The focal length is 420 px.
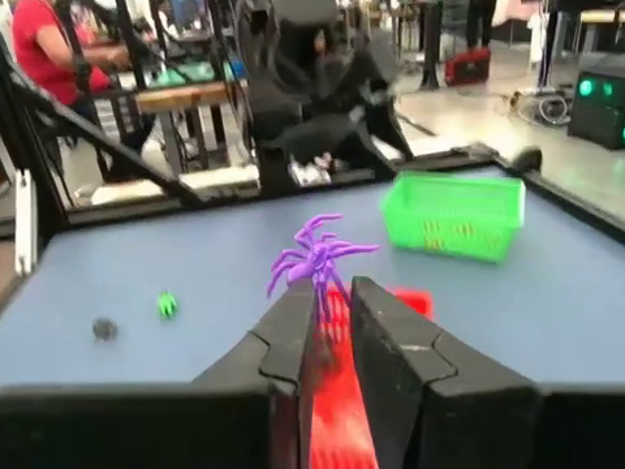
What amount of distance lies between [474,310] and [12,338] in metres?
0.478

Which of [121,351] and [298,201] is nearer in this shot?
[121,351]

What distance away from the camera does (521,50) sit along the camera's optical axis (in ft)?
16.333

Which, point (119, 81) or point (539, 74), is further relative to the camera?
point (539, 74)

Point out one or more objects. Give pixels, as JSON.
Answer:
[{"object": "purple spider decoration", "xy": [318, 261]}]

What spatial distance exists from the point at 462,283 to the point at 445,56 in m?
4.741

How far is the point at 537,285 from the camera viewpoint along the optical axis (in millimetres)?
445

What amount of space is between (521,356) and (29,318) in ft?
1.655

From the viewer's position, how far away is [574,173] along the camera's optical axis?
2666 mm

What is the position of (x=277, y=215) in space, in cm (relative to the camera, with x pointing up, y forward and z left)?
(2.9, 64.2, 5.4)

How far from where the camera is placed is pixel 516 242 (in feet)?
1.711

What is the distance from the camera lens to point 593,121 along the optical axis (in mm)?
3001

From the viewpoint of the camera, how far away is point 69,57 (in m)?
1.849

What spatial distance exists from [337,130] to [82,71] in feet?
6.370

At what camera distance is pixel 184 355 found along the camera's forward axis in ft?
1.280

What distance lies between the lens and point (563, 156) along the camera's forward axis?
2.916 meters

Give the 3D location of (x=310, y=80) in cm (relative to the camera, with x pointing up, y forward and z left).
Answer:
(16.5, 45.4, 0.3)
